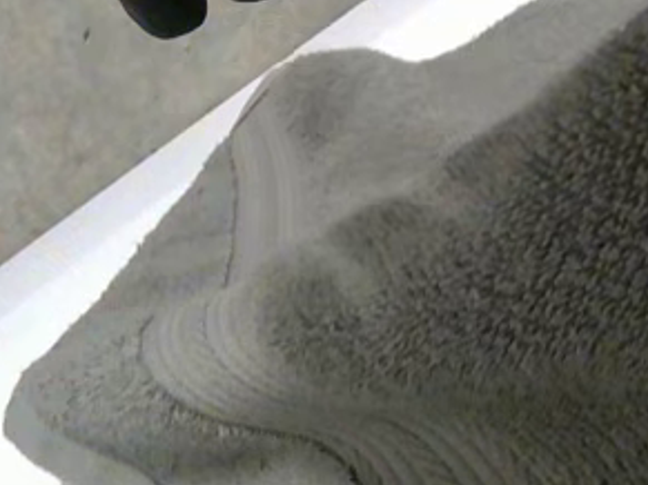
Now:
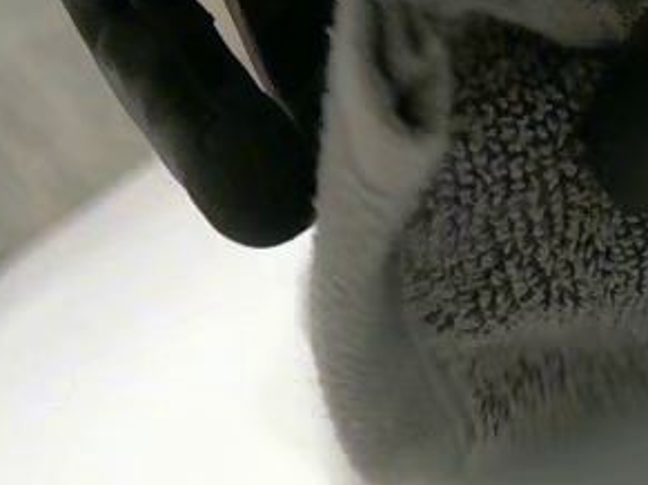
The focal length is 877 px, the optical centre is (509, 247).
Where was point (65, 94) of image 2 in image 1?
out of view
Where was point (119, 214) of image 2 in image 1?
out of view
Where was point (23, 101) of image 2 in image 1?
out of view
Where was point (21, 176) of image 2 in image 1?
out of view
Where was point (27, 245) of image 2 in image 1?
out of view
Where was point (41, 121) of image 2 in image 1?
out of view
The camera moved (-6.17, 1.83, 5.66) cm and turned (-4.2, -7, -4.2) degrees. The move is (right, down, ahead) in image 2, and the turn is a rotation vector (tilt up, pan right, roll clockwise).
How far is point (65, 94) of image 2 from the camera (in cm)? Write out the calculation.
In image 1: out of view, so can't triangulate
Depth by eye ≈ 61.3 cm
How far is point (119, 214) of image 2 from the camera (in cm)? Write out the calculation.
In image 1: out of view, so can't triangulate
Depth by eye ≈ 56.9 cm
